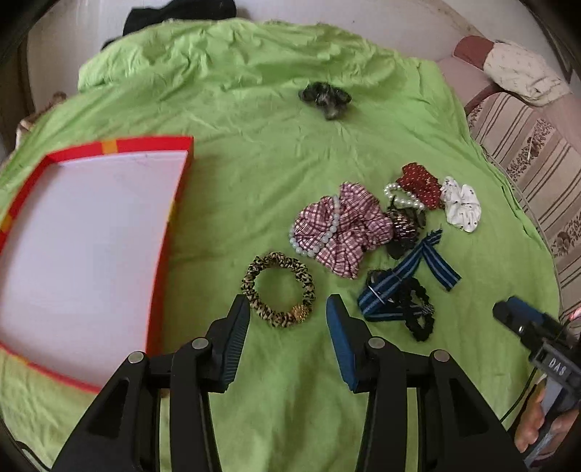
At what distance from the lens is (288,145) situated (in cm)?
28.4

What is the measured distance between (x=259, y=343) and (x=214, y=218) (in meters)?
0.117

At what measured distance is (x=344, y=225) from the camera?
0.190 meters

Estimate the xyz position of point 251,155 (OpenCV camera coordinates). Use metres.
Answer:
(-0.046, -0.107, 0.258)

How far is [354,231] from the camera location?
18.7 centimetres

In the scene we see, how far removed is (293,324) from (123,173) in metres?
0.246

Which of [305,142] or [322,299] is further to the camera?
[305,142]

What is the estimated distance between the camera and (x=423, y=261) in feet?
0.719

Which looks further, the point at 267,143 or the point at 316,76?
the point at 316,76

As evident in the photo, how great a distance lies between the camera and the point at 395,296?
6.77 inches

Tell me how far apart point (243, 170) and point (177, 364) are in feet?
0.711

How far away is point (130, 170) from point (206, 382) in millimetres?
251

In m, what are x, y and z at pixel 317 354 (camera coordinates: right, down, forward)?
(0.020, 0.078, 0.141)

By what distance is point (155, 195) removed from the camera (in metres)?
0.195

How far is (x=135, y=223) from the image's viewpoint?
0.562ft

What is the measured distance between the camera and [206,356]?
7.1 centimetres

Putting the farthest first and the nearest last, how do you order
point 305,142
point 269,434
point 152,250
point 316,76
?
point 316,76 → point 305,142 → point 152,250 → point 269,434
